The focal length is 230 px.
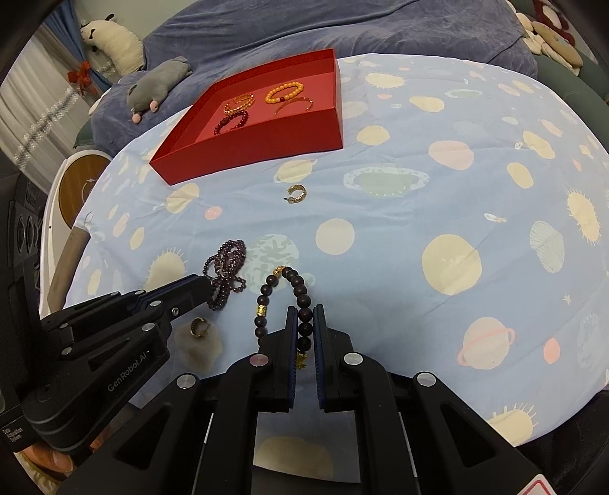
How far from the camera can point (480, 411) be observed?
0.089 metres

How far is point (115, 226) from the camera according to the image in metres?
0.293

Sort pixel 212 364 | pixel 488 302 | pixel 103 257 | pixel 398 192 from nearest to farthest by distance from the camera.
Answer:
pixel 488 302, pixel 212 364, pixel 398 192, pixel 103 257

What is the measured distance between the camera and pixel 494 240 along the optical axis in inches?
5.22

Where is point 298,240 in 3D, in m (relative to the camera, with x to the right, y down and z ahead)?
(-0.006, -0.012, 0.179)

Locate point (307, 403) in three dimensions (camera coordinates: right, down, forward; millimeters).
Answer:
(1, 90, 125)

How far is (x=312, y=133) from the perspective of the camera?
7.79 inches

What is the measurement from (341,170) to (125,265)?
279 millimetres

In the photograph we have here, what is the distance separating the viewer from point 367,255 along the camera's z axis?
158 mm

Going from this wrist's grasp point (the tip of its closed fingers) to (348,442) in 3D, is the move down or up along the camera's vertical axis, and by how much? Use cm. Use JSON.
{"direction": "down", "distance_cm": 7.4}

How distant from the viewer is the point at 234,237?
7.83 inches

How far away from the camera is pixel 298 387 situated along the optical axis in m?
0.131

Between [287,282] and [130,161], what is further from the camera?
[130,161]

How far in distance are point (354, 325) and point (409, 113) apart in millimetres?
237

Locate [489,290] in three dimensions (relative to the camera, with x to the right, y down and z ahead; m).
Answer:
(0.121, 0.023, 0.120)

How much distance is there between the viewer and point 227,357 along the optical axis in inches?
6.02

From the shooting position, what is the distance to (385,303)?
14.0cm

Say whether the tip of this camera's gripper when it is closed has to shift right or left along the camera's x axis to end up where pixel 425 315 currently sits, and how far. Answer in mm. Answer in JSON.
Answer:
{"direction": "right", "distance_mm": 72}

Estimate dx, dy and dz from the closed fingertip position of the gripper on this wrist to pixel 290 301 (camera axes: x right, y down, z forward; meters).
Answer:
(-0.012, -0.006, 0.030)

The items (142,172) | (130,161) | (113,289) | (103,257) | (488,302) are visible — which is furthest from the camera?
(130,161)

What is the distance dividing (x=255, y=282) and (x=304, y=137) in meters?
0.140

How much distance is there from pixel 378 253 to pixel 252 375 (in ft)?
0.386

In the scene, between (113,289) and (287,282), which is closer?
(287,282)

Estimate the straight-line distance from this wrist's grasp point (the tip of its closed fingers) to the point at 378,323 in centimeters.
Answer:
4.4

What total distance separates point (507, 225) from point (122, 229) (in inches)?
18.08

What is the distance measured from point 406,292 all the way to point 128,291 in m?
0.278

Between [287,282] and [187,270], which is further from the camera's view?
[187,270]
